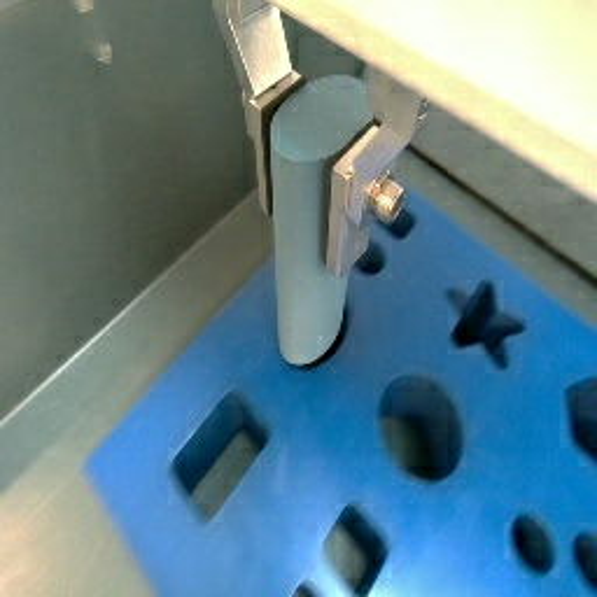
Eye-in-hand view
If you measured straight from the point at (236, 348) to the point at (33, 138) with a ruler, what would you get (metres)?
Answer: 0.137 m.
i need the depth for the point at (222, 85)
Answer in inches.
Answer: 10.4 in.
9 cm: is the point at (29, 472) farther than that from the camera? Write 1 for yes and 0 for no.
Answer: 1
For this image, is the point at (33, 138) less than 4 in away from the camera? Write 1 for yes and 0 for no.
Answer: 0
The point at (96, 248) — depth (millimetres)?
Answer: 237 mm.
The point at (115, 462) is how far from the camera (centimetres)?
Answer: 16.9 cm.
